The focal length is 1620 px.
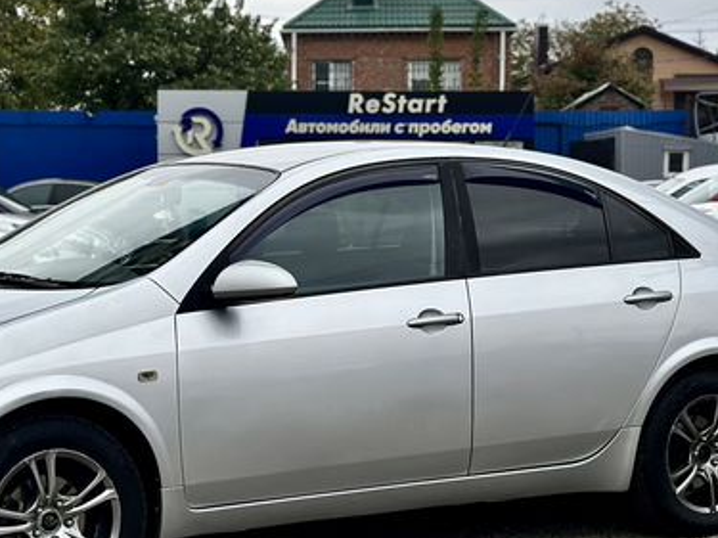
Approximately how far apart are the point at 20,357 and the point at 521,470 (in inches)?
79.8

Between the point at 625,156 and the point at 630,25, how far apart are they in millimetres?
38945

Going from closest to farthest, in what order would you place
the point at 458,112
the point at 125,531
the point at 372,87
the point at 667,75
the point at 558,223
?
the point at 125,531, the point at 558,223, the point at 458,112, the point at 372,87, the point at 667,75

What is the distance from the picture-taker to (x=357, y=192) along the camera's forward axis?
5999 mm

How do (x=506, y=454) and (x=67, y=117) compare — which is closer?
(x=506, y=454)

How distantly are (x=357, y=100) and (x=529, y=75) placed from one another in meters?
45.0

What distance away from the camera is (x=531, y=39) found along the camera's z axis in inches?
2954

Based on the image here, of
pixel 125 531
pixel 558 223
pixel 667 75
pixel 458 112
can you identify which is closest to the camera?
pixel 125 531

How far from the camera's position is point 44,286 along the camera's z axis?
5.71 meters

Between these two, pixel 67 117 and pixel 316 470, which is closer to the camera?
pixel 316 470

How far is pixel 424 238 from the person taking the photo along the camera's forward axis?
239 inches

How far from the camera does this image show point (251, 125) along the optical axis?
2762 centimetres

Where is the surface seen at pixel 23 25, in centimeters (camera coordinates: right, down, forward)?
(-1023, -743, 4918)

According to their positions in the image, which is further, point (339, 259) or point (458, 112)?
point (458, 112)

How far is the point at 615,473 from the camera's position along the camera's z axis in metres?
6.34

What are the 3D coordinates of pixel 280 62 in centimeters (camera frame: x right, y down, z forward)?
(-215, -563, 4429)

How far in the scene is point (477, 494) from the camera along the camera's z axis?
6.09 metres

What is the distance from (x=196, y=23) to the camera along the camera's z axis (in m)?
41.9

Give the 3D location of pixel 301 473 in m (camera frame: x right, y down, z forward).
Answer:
(-0.20, 0.72, 5.65)

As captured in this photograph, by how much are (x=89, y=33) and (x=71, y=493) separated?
124 feet

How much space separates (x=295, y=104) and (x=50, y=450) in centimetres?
2319

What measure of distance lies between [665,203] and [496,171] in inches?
31.3

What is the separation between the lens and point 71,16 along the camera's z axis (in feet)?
137
